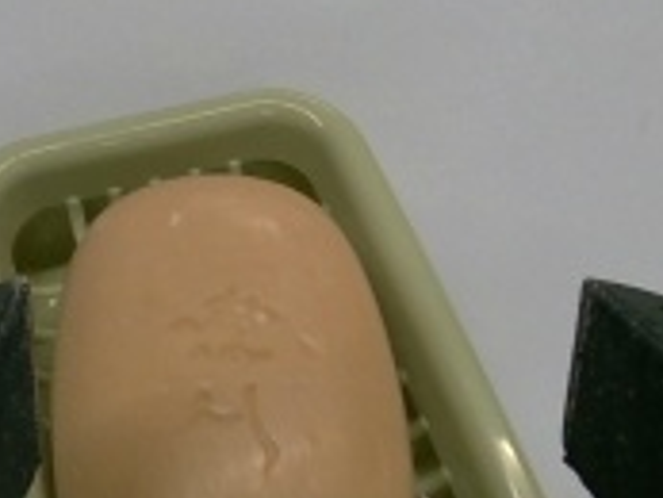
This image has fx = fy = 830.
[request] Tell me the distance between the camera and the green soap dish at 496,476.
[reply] 14.0 centimetres.
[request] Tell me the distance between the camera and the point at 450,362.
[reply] 14.8 centimetres.
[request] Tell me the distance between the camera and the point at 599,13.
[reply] 24.5 centimetres.
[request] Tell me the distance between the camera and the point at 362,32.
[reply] 23.0 centimetres.
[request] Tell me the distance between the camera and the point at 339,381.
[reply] 12.5 centimetres.
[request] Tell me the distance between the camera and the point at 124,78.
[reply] 21.1 centimetres.
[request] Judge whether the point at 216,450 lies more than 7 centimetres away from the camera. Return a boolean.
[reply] True
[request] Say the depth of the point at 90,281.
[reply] 13.3 centimetres.
